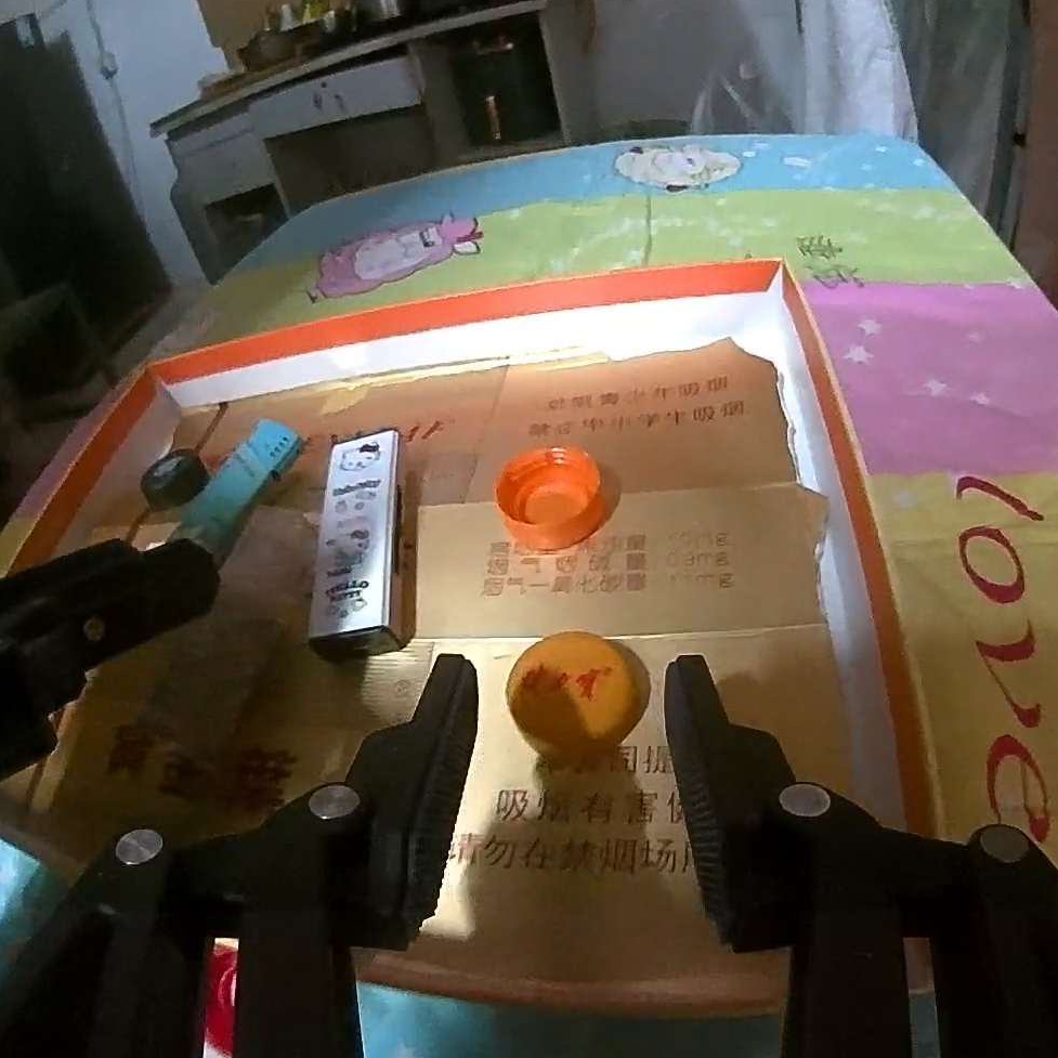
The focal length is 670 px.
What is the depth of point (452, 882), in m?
0.130
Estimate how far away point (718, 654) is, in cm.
15.7
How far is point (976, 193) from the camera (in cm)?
102.6
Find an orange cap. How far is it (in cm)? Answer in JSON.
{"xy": [548, 488], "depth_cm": 19.3}
